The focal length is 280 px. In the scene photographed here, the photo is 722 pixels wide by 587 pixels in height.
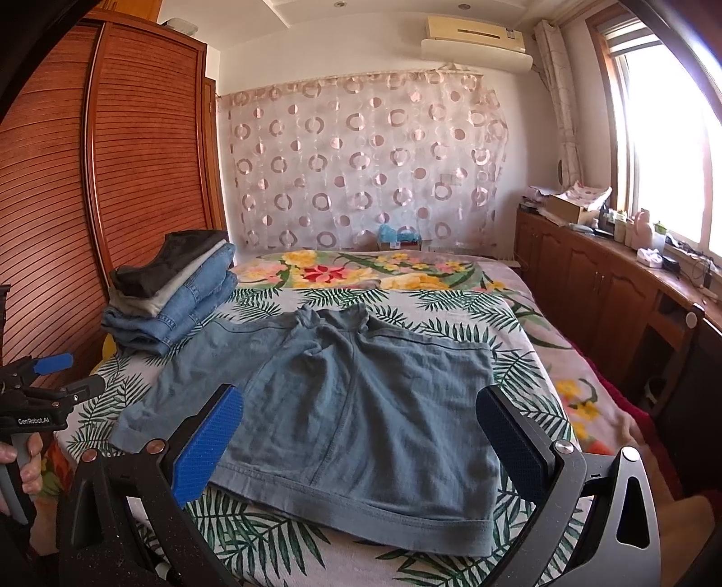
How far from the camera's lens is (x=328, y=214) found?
219.4 cm

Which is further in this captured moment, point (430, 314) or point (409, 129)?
point (409, 129)

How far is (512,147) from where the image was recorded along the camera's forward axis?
1.749 meters

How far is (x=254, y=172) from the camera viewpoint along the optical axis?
210.2 cm

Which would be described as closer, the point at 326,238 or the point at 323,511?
the point at 323,511

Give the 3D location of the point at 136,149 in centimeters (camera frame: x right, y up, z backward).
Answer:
(-82.2, 62.8, -72.8)

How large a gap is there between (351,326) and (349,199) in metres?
2.102

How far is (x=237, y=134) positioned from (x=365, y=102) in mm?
1089

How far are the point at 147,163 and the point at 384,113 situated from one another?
5.564ft

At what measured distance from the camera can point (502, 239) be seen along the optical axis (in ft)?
6.870

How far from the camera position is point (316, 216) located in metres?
2.212

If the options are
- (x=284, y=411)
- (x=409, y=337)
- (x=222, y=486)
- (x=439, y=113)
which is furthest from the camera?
(x=439, y=113)

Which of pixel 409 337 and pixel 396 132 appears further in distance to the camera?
pixel 396 132

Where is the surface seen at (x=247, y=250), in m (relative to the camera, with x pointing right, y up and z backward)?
(-0.945, 0.582, -2.402)

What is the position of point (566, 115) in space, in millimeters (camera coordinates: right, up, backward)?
(1504, 1437, -1284)

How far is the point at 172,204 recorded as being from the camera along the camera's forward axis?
1021mm

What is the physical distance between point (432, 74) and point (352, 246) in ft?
5.152

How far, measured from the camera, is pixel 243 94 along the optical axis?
5.881 ft

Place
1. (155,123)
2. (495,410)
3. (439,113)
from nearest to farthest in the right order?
1. (495,410)
2. (155,123)
3. (439,113)

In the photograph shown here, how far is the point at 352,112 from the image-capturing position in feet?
5.964

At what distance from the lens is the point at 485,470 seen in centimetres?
12.4

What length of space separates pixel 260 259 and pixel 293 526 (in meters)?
1.434

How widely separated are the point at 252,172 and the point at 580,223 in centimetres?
243.6
